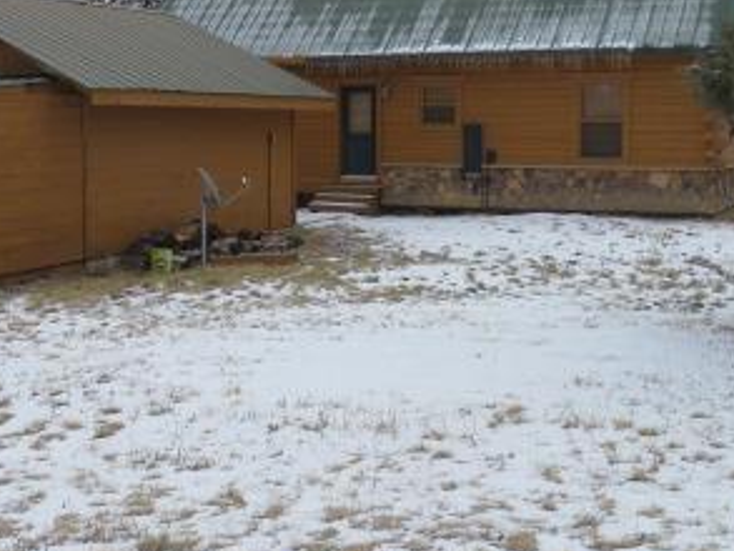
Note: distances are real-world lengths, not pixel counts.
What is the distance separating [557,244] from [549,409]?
32.3ft

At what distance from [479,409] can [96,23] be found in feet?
41.3

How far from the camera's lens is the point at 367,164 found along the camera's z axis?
24438mm

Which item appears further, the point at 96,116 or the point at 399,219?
the point at 399,219

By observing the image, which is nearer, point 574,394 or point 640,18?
point 574,394

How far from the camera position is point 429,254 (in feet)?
57.5

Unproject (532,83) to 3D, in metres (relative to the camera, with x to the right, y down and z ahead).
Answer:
(3.25, -3.78, 22.66)

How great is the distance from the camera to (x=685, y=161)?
2167cm

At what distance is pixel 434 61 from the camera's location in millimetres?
22859

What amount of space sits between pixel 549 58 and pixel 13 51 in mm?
10269

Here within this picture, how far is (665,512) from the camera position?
6.51m

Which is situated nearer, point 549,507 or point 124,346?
point 549,507

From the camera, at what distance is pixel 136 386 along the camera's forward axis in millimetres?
9570

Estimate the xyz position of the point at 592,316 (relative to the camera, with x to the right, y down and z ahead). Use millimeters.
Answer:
(2439, 437, 12653)

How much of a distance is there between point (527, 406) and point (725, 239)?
11172mm

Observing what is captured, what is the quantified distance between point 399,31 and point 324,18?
2053 mm

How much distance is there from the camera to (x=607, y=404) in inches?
353

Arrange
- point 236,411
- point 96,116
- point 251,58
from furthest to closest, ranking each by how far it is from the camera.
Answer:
point 251,58, point 96,116, point 236,411

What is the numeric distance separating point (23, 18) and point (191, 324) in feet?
24.2

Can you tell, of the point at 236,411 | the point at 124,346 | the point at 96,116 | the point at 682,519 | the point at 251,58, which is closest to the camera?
the point at 682,519

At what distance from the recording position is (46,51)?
16.0m

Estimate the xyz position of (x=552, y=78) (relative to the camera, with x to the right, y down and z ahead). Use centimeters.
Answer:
(362, -385, 2248)

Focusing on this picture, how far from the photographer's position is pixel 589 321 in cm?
1235
